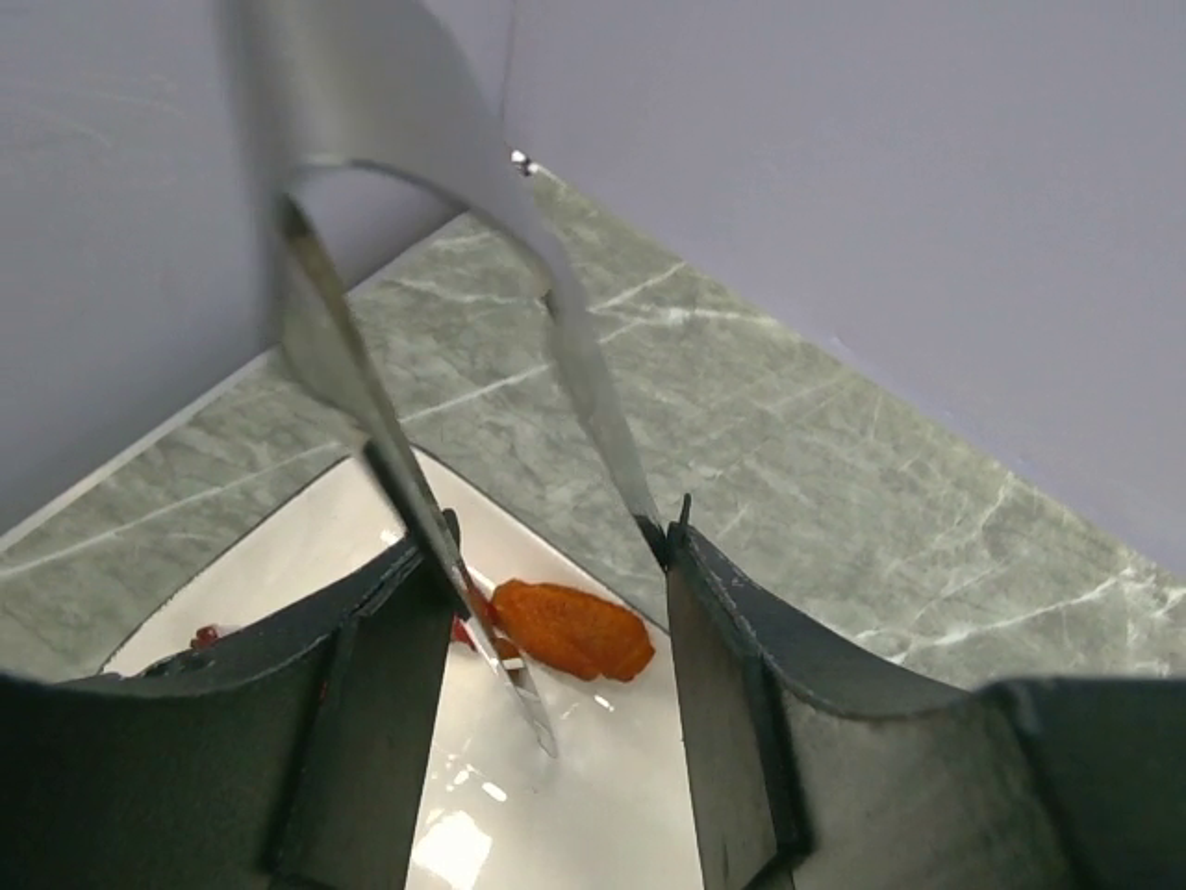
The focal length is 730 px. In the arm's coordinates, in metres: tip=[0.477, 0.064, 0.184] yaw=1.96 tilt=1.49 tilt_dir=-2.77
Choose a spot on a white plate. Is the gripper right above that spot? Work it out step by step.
White plate: at (512, 816)
Where the gripper would land: (485, 725)
Error right in the picture ≈ 0.012 m
Error up in the picture ≈ -0.031 m
Picture right, in the arm's axes = (cos(yaw), sin(yaw)) = (cos(1.96), sin(1.96)) = (-0.379, 0.925)
Picture up, in the arm's axes = (-sin(yaw), cos(yaw)) = (-0.925, -0.379)
Move = error right × picture right + error up × picture up = 0.012 × (-0.379, 0.925) + (-0.031) × (-0.925, -0.379) = (0.024, 0.023) m
Target = tip + move = (0.477, 0.064) + (0.024, 0.023) = (0.501, 0.087) m
Distance to move = √(0.024² + 0.023²) = 0.033 m
Lined up (within 0.02 m)? 0.033 ≥ 0.02, so no
